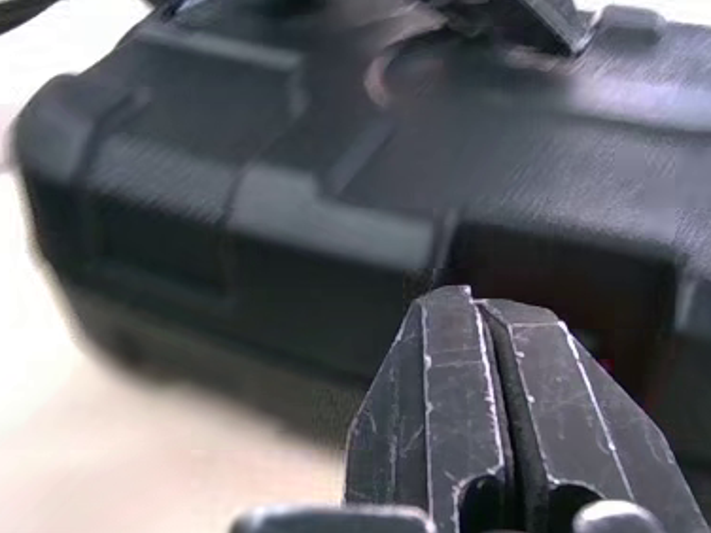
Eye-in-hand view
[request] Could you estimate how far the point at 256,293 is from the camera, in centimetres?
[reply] 14.8 centimetres
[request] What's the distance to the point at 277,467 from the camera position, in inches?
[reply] 6.6 inches
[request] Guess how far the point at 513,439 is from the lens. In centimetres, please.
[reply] 6.8 centimetres
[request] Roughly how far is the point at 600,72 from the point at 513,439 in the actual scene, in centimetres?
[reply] 13.2 centimetres
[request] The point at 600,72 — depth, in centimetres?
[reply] 17.5 centimetres
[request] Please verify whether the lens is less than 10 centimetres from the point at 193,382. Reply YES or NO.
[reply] NO
